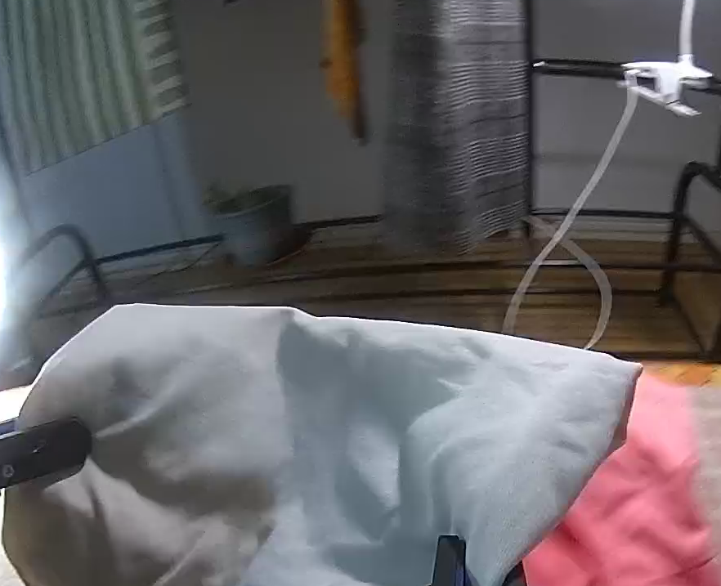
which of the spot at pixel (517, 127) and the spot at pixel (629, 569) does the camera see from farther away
The spot at pixel (517, 127), by depth.
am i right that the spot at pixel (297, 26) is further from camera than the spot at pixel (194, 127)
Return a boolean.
false
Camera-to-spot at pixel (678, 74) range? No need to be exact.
It's 52 centimeters away.
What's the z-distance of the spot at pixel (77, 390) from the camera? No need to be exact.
That's 18 centimeters.
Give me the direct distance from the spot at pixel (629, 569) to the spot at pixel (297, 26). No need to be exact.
About 133 centimeters.
